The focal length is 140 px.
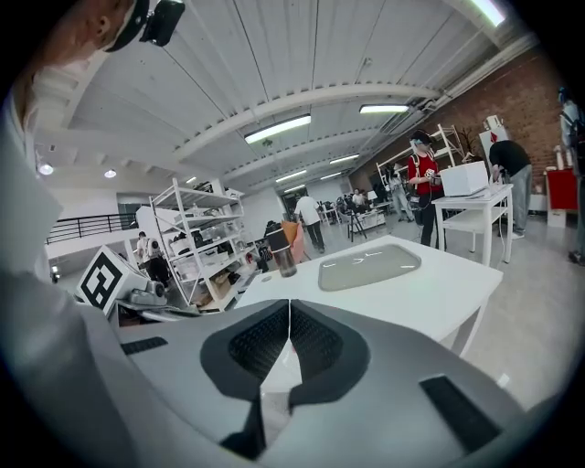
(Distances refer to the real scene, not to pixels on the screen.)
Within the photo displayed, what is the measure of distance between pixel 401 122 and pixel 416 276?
452.7 cm

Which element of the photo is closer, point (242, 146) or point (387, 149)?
point (242, 146)

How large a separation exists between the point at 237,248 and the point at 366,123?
16.175 ft

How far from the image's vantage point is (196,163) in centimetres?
261.6

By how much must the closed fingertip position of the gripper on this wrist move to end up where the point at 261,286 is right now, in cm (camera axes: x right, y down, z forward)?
(-13.2, 20.6, 51.1)

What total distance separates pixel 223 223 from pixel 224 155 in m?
1.770

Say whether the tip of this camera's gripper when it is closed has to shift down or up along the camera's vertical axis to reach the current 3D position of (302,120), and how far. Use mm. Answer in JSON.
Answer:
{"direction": "up", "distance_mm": 1929}

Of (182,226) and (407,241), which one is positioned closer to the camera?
(407,241)

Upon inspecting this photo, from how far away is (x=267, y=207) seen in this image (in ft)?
17.287

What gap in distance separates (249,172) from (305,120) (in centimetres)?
248.9

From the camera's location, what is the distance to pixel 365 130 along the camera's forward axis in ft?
11.060

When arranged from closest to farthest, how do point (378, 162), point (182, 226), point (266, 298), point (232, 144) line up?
point (266, 298)
point (182, 226)
point (232, 144)
point (378, 162)

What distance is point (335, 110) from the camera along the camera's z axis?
233.1 centimetres

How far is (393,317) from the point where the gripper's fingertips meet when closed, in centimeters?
29.4

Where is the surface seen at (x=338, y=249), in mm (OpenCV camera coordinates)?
(1064, 393, 3005)

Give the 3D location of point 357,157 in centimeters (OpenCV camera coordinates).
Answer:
(270.5, -301.5, 492.2)

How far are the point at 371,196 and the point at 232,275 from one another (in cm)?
334.5

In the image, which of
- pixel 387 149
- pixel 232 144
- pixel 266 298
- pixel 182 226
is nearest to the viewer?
pixel 266 298

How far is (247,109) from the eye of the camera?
1.753 m

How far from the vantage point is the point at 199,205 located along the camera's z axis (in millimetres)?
2576

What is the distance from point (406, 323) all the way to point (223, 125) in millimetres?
2832

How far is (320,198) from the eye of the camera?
532.5cm

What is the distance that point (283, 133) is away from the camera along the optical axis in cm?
288.1

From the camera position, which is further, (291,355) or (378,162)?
(378,162)

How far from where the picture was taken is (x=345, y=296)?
14.56 inches

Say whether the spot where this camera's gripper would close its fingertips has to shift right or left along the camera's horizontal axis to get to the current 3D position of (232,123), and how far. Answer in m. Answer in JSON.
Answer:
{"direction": "left", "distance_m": 0.933}

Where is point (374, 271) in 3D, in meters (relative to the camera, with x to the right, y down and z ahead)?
(0.292, 0.139, 0.435)
